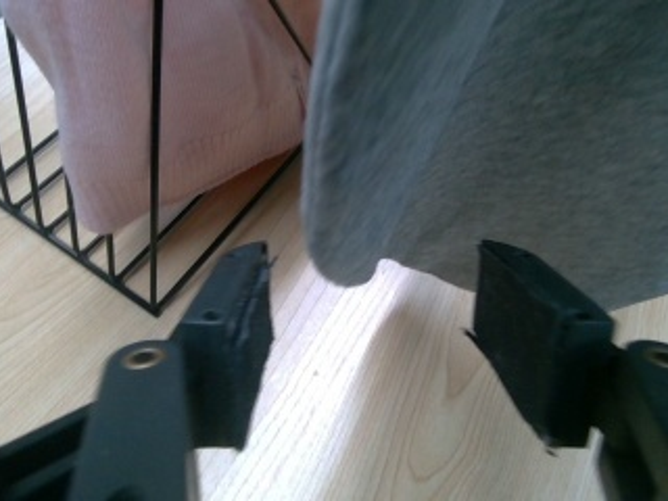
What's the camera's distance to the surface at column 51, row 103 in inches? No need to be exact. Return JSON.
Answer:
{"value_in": 13}
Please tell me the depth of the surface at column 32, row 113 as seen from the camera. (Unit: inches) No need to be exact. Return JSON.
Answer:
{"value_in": 13}
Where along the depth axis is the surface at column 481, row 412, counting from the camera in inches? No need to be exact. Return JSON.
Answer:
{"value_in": 9}
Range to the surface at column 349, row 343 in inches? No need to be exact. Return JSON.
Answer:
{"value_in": 9}
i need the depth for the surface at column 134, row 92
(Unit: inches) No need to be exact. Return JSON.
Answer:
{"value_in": 7}
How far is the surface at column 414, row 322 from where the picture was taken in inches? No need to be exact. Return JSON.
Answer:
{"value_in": 10}
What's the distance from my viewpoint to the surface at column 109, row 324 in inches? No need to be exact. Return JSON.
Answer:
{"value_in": 10}
